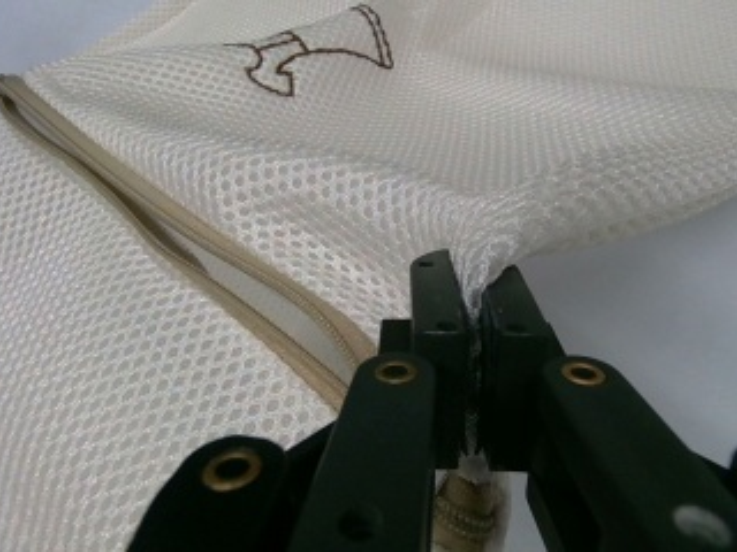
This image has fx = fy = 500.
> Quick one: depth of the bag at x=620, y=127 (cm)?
Roughly 19.2 cm from the viewpoint.
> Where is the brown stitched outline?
The brown stitched outline is on the white mesh fabric.
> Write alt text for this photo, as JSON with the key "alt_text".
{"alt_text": "A black robotic gripper pinching white mesh fabric next to a partly open beige zipper."}
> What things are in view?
A white mesh fabric item with a beige zipper and brown stitching, a black gripper, and a pale surface are in view.
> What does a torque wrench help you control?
How tightly a bolt is turned
